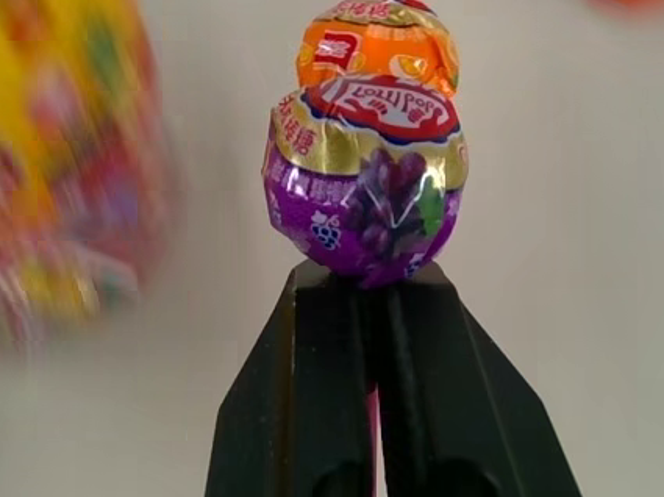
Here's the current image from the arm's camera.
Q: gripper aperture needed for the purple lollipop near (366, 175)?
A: ~2.6 cm
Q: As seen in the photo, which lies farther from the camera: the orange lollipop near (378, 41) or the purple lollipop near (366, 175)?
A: the orange lollipop
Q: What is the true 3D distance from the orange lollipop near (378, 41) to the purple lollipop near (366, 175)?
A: ~4.2 cm
